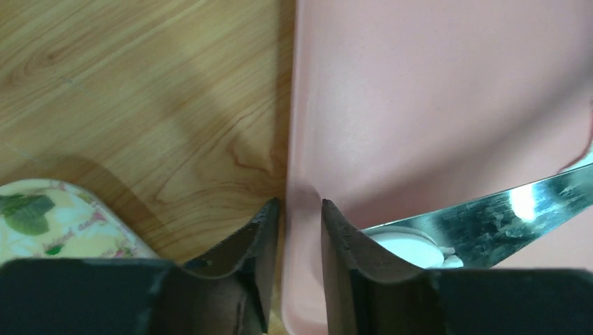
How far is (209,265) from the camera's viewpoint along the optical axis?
0.072 meters

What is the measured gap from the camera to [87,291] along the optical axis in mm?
32

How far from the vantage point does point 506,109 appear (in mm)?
163

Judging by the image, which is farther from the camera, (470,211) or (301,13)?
(470,211)

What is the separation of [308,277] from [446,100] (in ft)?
0.390

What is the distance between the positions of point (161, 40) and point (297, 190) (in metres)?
0.087

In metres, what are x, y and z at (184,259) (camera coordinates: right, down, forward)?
(-0.058, 0.045, 0.150)

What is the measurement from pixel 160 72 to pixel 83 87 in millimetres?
30

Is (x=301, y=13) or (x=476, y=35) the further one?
(x=476, y=35)

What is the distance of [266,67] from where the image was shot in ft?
0.431

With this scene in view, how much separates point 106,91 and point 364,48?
0.362 ft

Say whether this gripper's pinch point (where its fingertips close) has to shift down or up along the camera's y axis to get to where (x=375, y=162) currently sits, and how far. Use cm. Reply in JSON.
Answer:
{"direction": "up", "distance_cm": 2.1}

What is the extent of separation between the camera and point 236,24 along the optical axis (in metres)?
0.124

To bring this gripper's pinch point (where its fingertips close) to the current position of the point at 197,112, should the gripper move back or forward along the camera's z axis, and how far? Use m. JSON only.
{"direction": "back", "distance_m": 0.019}

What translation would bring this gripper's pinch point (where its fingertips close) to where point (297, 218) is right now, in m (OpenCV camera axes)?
(-0.001, 0.007, 0.005)

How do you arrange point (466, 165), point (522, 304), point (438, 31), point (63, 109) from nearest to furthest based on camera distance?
point (522, 304), point (63, 109), point (438, 31), point (466, 165)

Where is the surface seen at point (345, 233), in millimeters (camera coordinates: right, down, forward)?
(14, 21, 99)

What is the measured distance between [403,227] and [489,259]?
60 millimetres

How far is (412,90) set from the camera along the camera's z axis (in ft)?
0.483

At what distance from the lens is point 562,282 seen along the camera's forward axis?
3.4cm

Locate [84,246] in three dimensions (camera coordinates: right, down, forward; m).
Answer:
(-0.097, 0.034, 0.134)

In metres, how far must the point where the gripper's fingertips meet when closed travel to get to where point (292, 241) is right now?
0.022

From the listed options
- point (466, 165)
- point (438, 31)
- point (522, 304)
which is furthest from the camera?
point (466, 165)

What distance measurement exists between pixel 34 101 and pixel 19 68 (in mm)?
12

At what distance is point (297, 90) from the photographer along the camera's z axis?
13.6 centimetres

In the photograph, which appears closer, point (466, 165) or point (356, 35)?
point (356, 35)

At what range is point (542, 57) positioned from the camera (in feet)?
0.522
